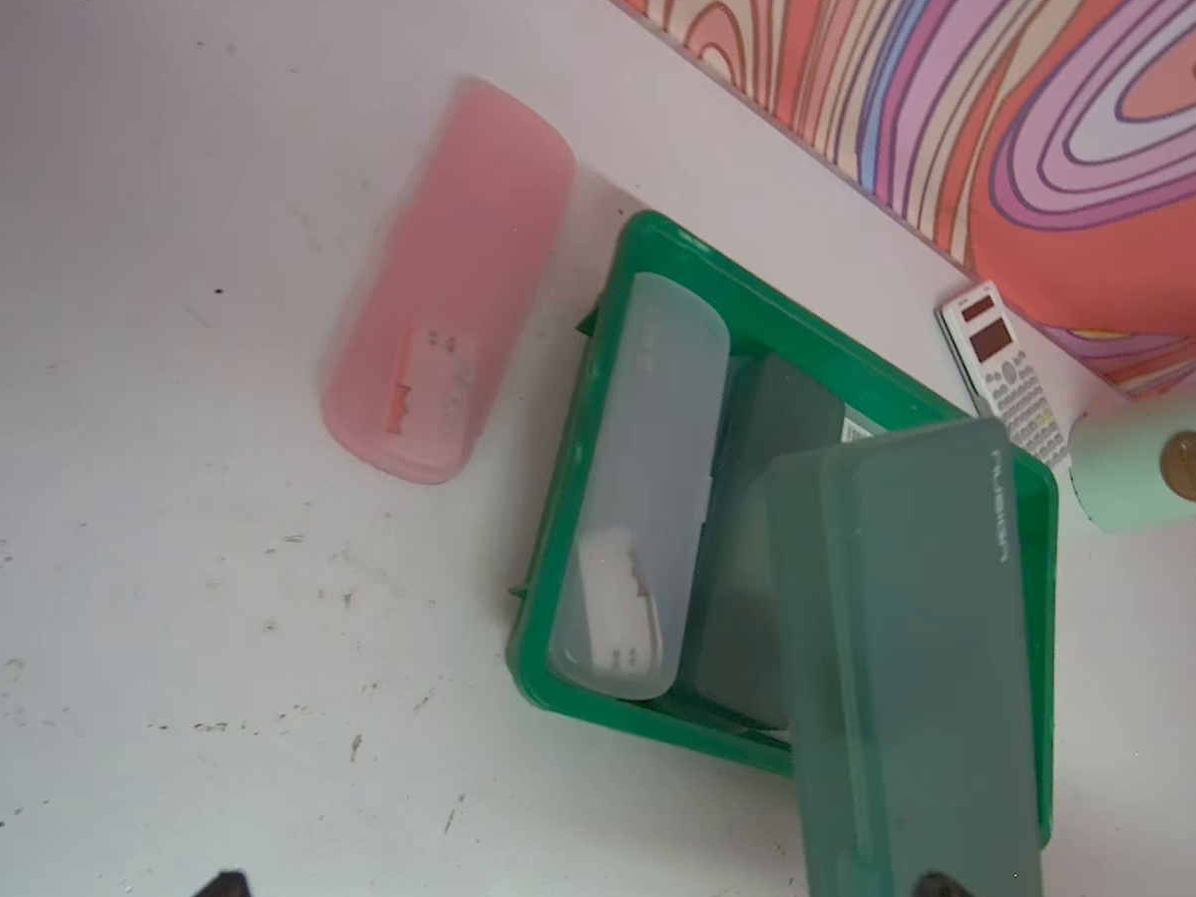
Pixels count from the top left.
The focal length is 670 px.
Query: the pink case, width
No need to be exact.
Result: 3 inches
Query: depth from camera for the pink case
No need to be exact.
Result: 13 inches
